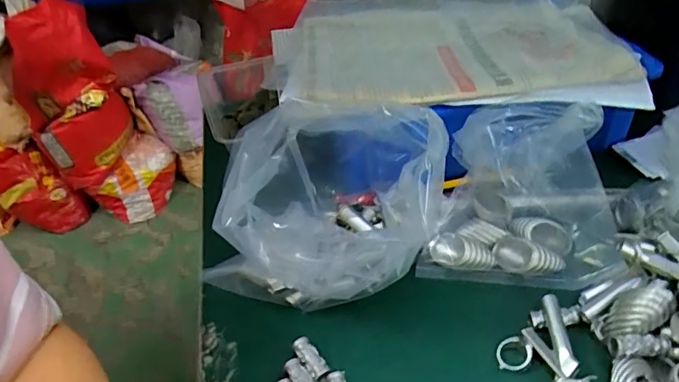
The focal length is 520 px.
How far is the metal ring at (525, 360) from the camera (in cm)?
32.7
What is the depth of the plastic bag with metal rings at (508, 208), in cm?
37.8
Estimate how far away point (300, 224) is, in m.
0.33
